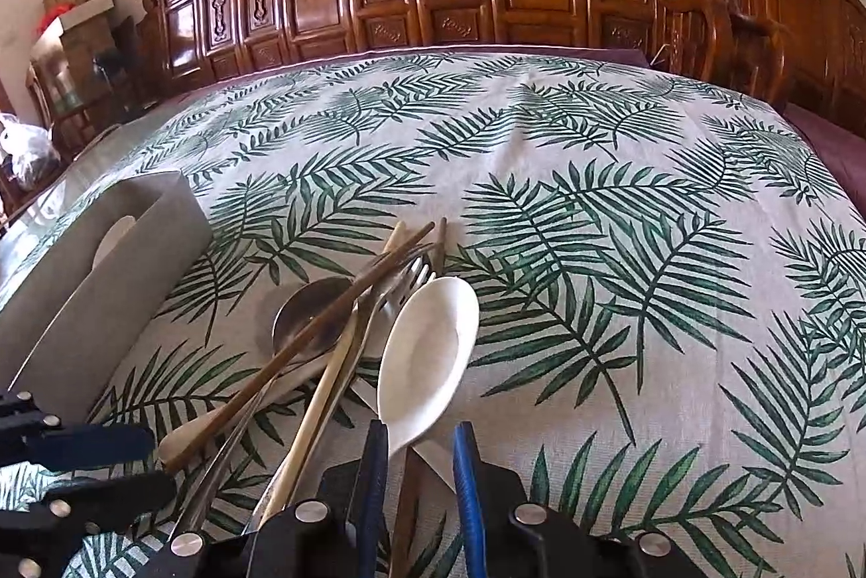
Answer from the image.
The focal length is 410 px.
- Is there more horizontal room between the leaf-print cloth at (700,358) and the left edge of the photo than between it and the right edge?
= yes
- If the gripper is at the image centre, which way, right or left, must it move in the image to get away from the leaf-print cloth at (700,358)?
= left
